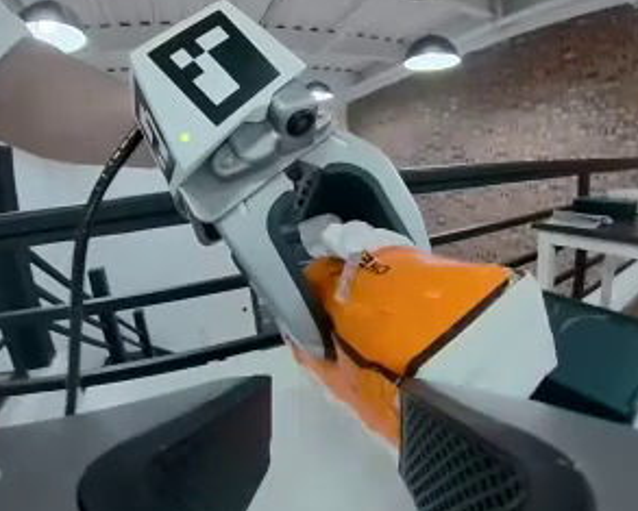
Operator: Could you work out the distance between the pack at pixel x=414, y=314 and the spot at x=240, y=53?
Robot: It's about 14.4 centimetres.
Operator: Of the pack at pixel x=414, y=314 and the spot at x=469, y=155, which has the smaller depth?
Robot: The pack at pixel x=414, y=314 is in front.
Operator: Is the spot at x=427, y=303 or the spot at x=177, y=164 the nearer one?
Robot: Going with the spot at x=427, y=303.
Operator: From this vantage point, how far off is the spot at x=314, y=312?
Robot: Somewhere near 15.5 centimetres.
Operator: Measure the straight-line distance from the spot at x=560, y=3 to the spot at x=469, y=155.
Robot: It's about 201.0 centimetres.
